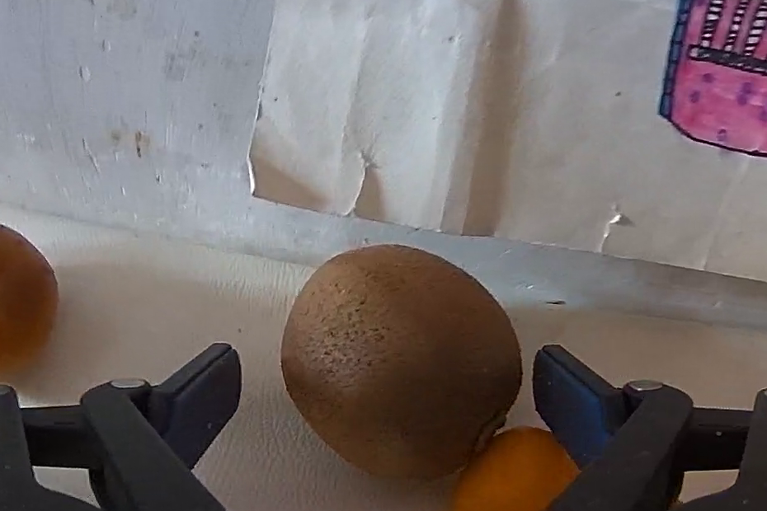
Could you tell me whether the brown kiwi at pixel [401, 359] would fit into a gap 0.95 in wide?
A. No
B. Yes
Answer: A
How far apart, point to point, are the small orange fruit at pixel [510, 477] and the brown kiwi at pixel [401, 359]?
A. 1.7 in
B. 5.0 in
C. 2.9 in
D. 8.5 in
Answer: A
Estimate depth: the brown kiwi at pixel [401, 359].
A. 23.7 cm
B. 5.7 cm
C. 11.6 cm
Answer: C
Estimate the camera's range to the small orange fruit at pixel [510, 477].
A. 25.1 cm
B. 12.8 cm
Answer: B
